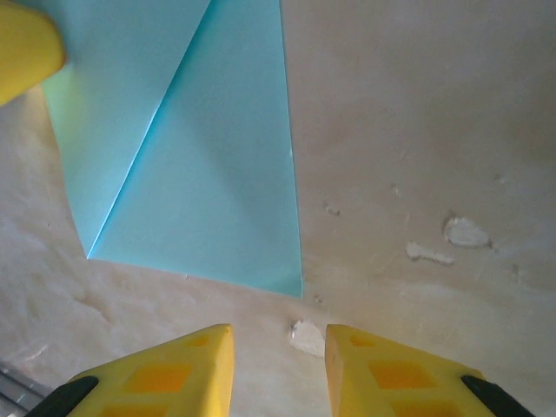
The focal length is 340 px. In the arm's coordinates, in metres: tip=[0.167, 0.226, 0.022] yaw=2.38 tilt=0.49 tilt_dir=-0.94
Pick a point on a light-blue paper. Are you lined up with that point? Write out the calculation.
Light-blue paper: at (167, 99)
Going straight down, the gripper lands at: (301, 312)
Gap right in the image ≈ -0.045 m
Gap up in the image ≈ 0.061 m
Image right, in the arm's axes = (cos(yaw), sin(yaw)) = (cos(2.38), sin(2.38)) = (-0.724, 0.690)
Image up, in the arm's axes = (-sin(yaw), cos(yaw)) = (-0.690, -0.724)
Move = gap right × image right + gap up × image up = -0.045 × (-0.724, 0.690) + 0.061 × (-0.690, -0.724) = (-0.010, -0.075) m
Target = tip + move = (0.167, 0.226) + (-0.010, -0.075) = (0.157, 0.151) m
Length of the move = √((-0.010)² + (-0.075)²) = 0.076 m
Lined up (within 0.02 m)? 0.076 ≥ 0.02, so no
